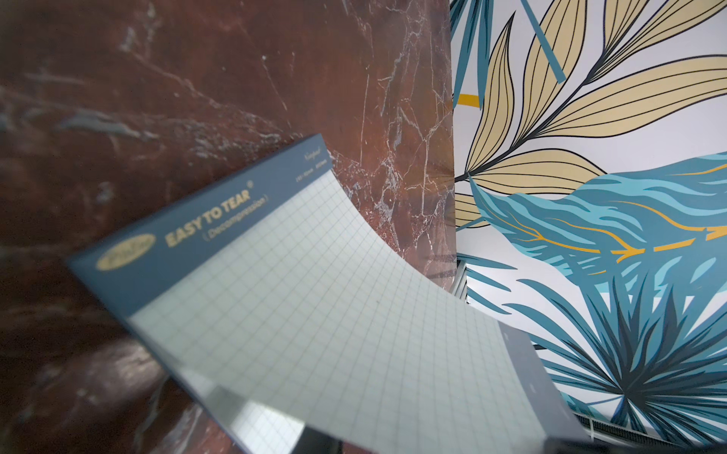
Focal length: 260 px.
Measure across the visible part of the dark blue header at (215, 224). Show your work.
True span: about 9.2 cm
Edges: (92, 291), (331, 163)
Span in the image = sqrt((331 - 92)^2 + (291 - 163)^2) = 271 px
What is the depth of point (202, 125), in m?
0.088
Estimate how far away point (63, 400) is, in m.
0.063
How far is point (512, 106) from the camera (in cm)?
40.5
